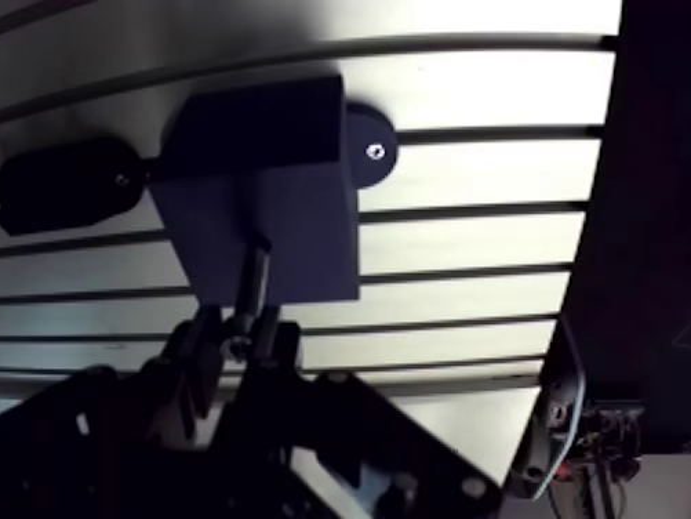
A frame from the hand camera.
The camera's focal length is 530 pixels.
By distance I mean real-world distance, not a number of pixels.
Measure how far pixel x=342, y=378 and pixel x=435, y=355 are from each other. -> approximately 27 centimetres
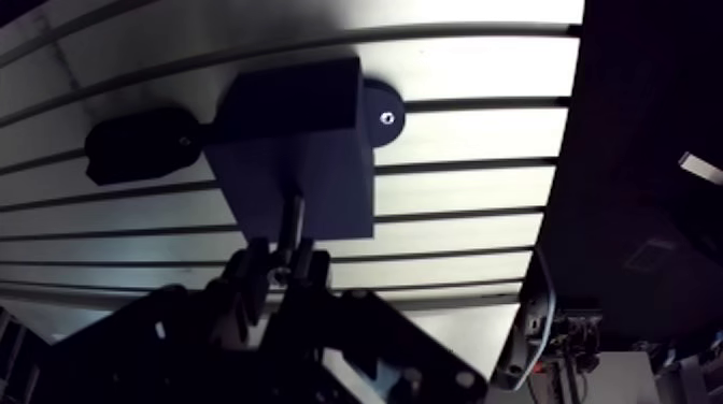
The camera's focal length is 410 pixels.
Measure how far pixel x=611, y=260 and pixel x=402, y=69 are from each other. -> approximately 219 centimetres
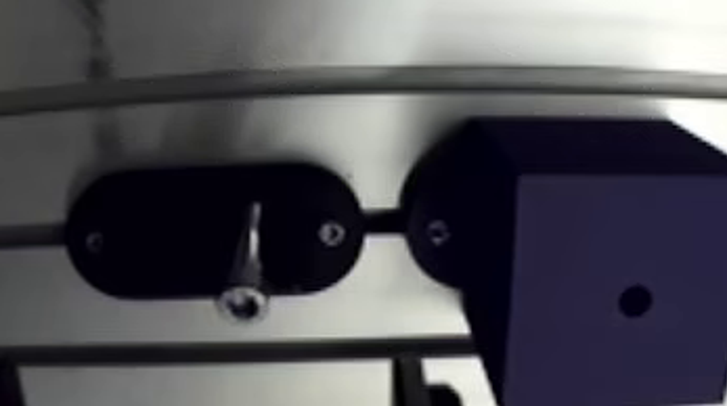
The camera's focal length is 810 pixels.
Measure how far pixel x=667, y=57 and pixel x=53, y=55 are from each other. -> approximately 21 centimetres
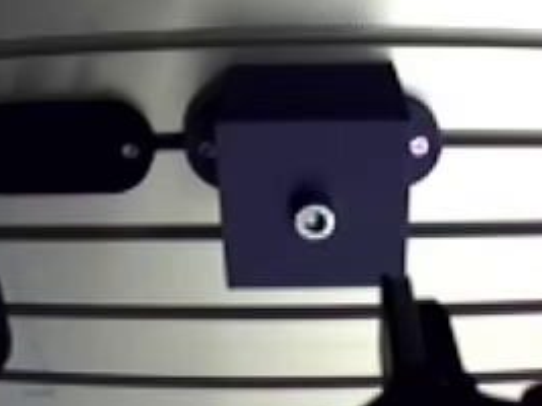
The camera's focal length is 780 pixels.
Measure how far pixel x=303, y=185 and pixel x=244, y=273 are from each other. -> approximately 5 centimetres
